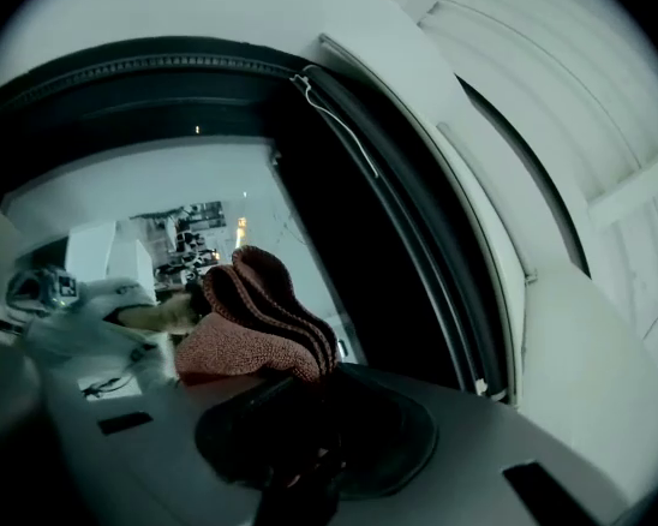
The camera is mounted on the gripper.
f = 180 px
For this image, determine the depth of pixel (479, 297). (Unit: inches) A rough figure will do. Roughly 7 in.
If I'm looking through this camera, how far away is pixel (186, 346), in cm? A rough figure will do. Roughly 7 cm.
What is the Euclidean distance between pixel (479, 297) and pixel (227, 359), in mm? Roughly 242 mm.
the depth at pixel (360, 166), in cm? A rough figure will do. Roughly 22 cm.
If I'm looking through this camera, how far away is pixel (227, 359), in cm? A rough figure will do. Roughly 7 cm.
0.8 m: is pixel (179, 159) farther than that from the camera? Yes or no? No.
